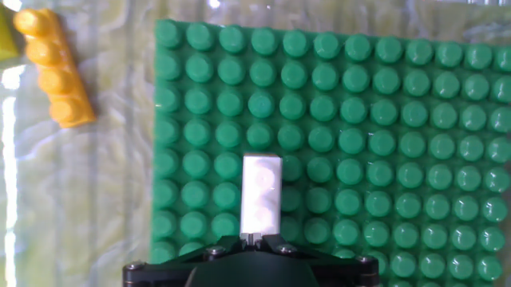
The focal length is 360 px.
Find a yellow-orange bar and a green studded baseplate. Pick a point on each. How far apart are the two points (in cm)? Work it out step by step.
Yellow-orange bar: at (36, 22), depth: about 36.8 cm
Green studded baseplate: at (378, 112), depth: about 37.0 cm
Difference across the image: about 36.1 cm
Depth difference = 37.0 - 36.8 = 0.2 cm
Total distance = sqrt(difference across the image^2 + depth difference^2) = sqrt(36.1^2 + 0.2^2) = 36.1 cm
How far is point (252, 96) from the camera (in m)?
0.362
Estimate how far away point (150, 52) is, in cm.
41.3
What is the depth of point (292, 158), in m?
0.368
